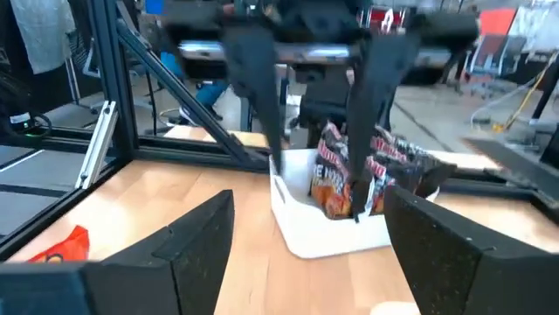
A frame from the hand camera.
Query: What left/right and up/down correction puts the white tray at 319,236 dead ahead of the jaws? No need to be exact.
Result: right 1 inch / down 5 inches
